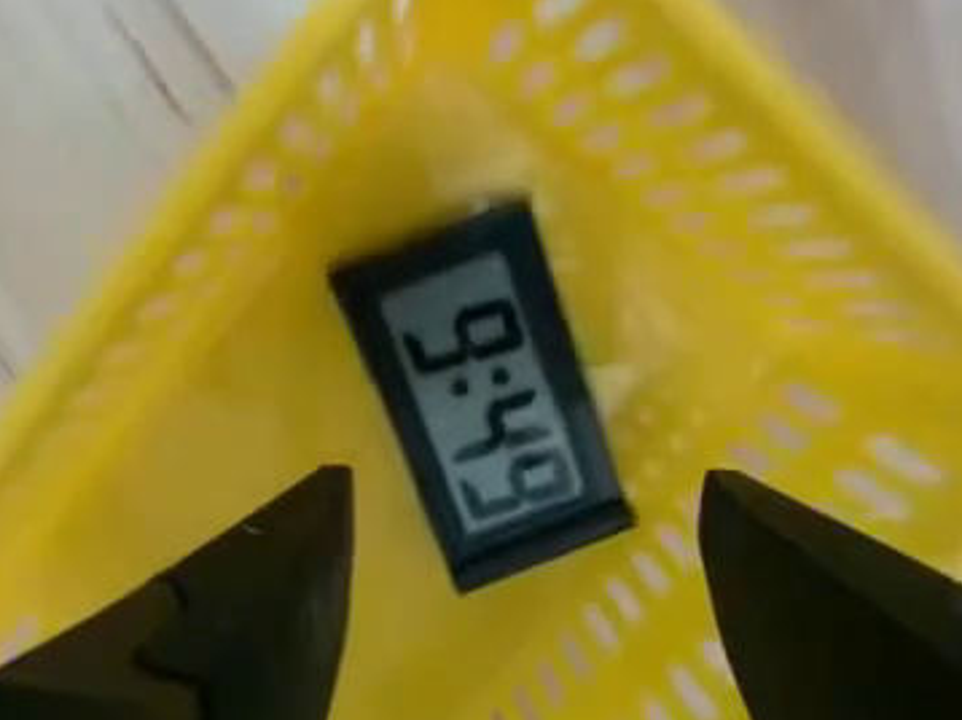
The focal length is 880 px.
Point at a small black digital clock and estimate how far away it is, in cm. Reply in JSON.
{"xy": [450, 302], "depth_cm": 14.4}
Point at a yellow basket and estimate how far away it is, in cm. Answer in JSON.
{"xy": [514, 57], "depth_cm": 13.9}
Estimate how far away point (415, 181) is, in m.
0.15
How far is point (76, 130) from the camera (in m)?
0.14
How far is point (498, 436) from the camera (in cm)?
15.0
